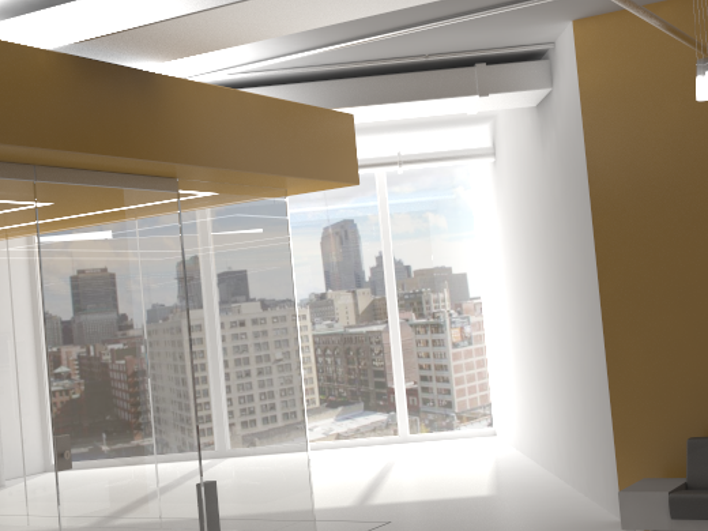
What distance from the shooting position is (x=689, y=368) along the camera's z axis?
10.6 meters

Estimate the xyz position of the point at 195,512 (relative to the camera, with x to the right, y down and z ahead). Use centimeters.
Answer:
(-130, 203, 985)

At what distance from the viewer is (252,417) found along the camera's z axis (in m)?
10.7

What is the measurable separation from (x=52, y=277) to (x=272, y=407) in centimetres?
303

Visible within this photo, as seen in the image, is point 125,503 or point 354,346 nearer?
point 125,503

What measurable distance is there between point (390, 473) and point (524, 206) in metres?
3.80

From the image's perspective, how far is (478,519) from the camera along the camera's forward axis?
11515 mm

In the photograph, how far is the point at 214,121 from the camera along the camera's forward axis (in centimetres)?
976

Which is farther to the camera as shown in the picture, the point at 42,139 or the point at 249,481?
the point at 249,481

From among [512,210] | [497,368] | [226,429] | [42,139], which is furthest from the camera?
[497,368]

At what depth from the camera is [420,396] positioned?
747 inches

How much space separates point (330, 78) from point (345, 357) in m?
7.22

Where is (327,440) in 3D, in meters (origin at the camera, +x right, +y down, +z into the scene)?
(-0.42, 2.74, 18.91)

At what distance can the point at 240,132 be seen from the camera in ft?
33.1

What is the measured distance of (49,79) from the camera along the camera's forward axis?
808 cm

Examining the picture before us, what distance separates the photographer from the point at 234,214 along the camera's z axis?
10.8 meters

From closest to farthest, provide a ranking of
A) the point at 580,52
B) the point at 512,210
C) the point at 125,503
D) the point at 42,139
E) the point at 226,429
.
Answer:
the point at 42,139 → the point at 125,503 → the point at 226,429 → the point at 580,52 → the point at 512,210

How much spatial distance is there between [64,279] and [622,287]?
498cm

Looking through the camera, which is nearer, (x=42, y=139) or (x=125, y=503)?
(x=42, y=139)

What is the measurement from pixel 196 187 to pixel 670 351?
434cm

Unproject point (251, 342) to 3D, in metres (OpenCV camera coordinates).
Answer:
(-0.92, 0.69, 10.80)

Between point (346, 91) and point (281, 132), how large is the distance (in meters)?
1.75

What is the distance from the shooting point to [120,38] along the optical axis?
27.0ft
